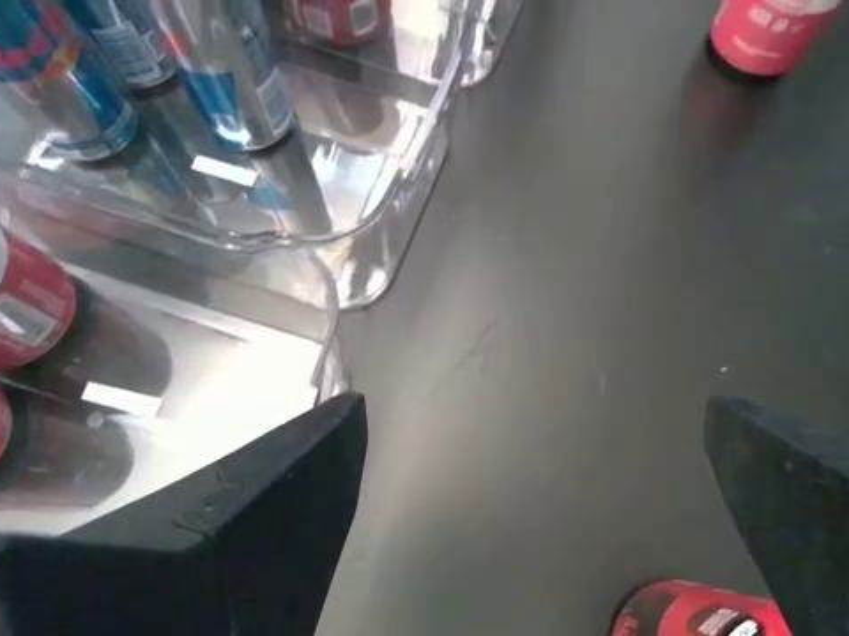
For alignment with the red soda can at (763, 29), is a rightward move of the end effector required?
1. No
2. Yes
2
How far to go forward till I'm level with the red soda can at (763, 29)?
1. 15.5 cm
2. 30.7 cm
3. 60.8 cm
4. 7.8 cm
2
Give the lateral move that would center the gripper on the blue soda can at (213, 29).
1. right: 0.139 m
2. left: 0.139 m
2
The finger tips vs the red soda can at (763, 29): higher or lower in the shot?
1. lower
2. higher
1
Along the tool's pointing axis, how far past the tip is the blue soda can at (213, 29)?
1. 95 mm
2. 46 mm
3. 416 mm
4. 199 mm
4
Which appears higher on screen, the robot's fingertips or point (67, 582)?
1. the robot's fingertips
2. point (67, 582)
1
